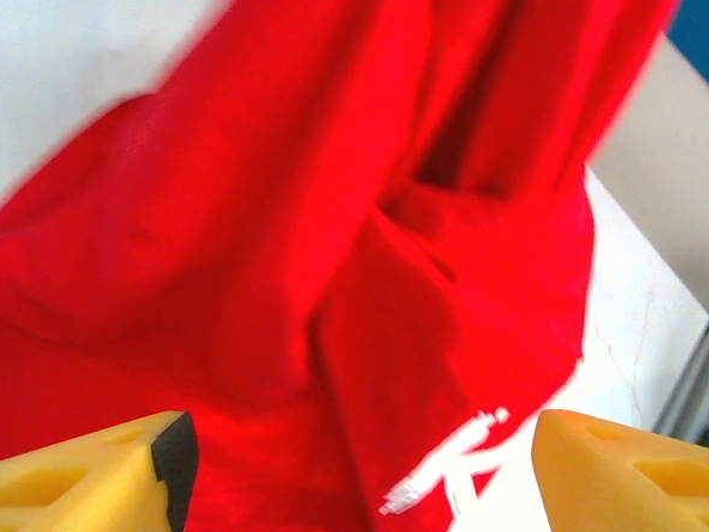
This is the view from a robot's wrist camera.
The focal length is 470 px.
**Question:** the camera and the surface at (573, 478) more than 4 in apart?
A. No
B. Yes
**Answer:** A

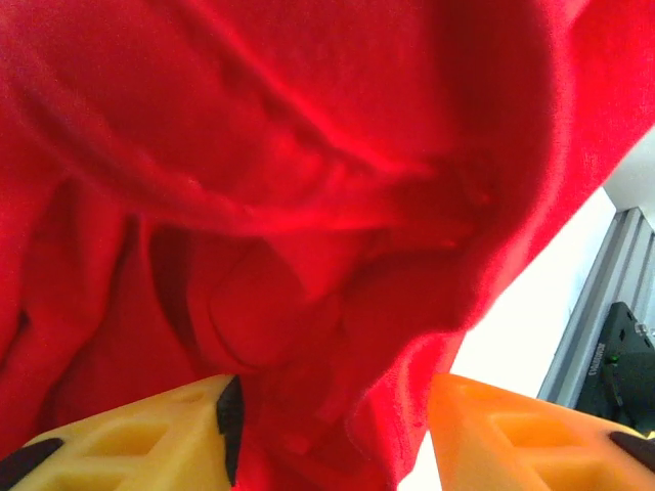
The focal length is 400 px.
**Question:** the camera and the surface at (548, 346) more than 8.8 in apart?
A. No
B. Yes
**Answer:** B

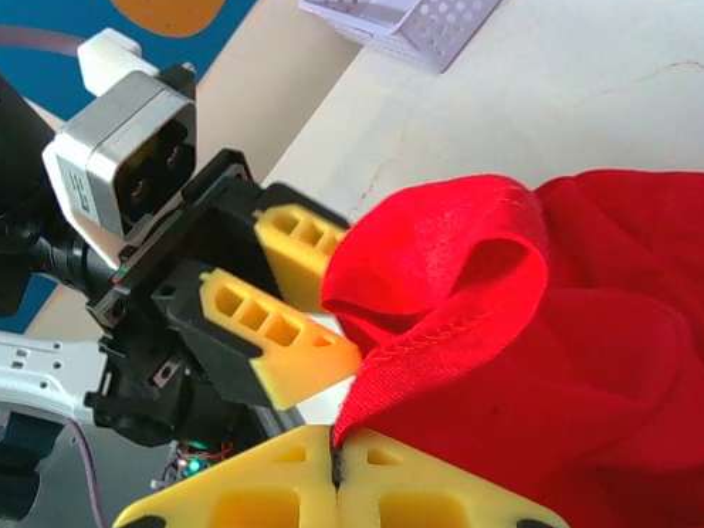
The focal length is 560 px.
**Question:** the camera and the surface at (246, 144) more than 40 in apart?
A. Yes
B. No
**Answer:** B

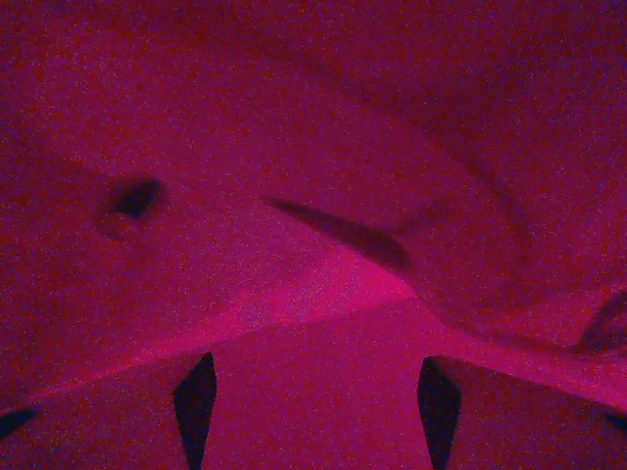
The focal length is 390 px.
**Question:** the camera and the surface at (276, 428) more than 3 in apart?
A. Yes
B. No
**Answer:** A

